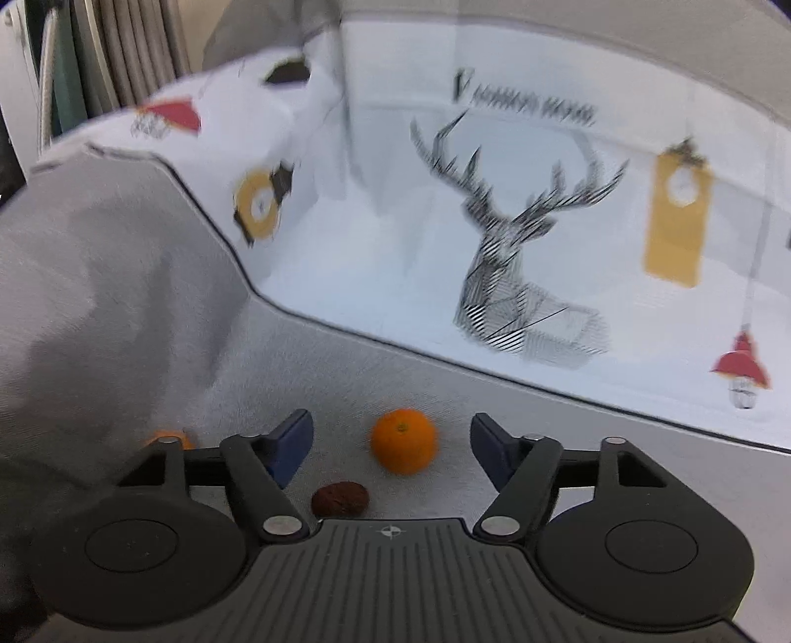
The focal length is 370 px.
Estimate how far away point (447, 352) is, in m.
0.267
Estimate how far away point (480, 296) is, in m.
0.288
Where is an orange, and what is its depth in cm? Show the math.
Location: (402, 436)
Edge pixels: (404, 409), (404, 475)
Size in the image = 475 - 409 = 66 px
Physical size ~ 3.8 cm
Depth = focal length * physical size / size in the image = 370 * 3.8 / 66 = 21.3 cm
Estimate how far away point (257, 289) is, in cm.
28.4
